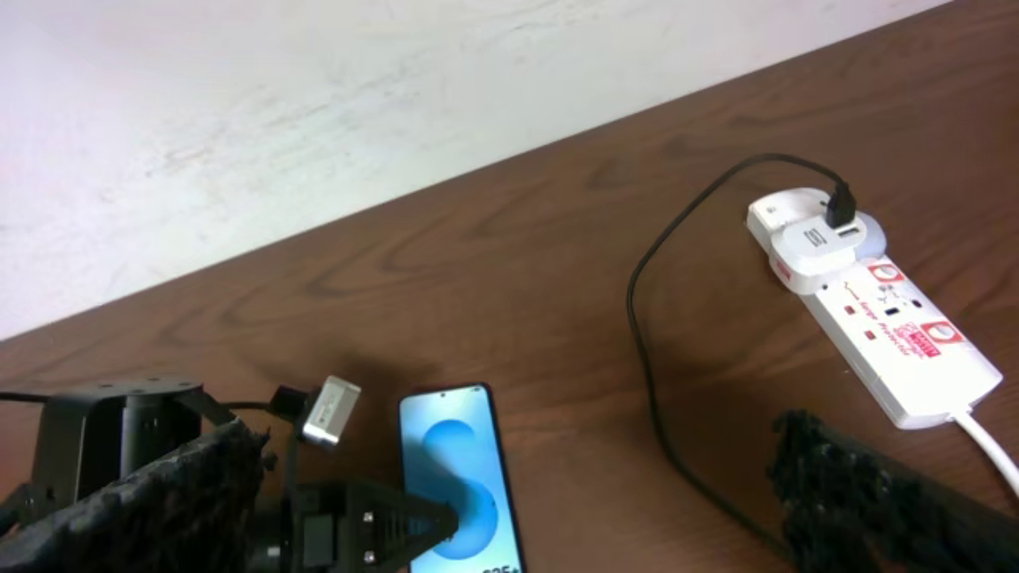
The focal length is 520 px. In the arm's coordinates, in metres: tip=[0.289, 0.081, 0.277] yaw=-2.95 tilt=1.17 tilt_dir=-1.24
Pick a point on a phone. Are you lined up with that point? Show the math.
Phone: pixel (451, 448)
Where the gripper would land if lowered straight down: below the picture
Offset right in the picture ≈ -0.133 m
Offset up in the picture ≈ 0.134 m
Picture right, in the arm's axes = (cos(yaw), sin(yaw)) = (cos(-2.95), sin(-2.95)) = (-0.982, -0.190)
Picture up, in the arm's axes = (-sin(yaw), cos(yaw)) = (0.190, -0.982)
Move = offset right × picture right + offset up × picture up = -0.133 × (-0.982, -0.190) + 0.134 × (0.190, -0.982) = (0.156, -0.106) m
Target = tip + move = (0.289, 0.081) + (0.156, -0.106) = (0.445, -0.025) m
Distance to move = √(0.156² + (-0.106)²) = 0.189 m
Lined up (within 0.02 m)? 0.189 ≥ 0.02, so no
